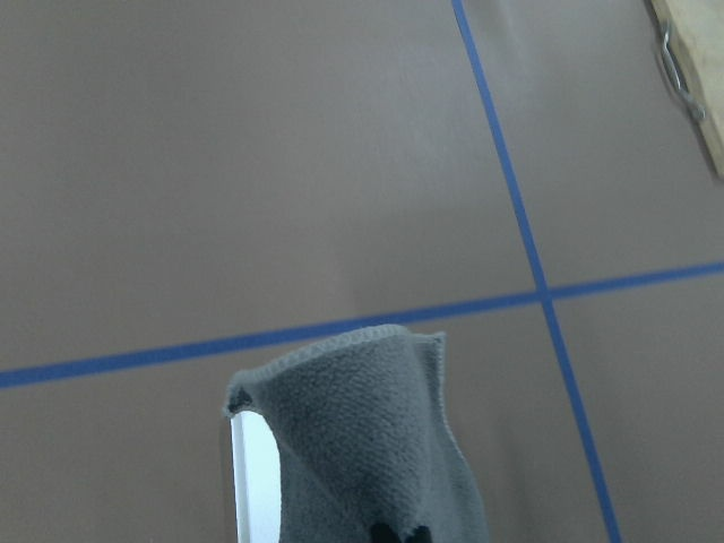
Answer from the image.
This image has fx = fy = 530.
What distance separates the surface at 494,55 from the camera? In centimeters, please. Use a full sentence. The depth of the surface at 494,55 is 49.3 centimeters.
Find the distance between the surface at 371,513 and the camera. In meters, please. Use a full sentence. The range from the camera to the surface at 371,513 is 0.139 meters.
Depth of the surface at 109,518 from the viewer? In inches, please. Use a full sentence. Along the camera's viewing axis, the surface at 109,518 is 12.0 inches out.
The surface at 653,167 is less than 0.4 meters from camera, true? No.
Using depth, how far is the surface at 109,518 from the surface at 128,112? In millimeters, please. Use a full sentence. The surface at 109,518 and the surface at 128,112 sit about 272 millimeters from each other.
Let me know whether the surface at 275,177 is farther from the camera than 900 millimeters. No.
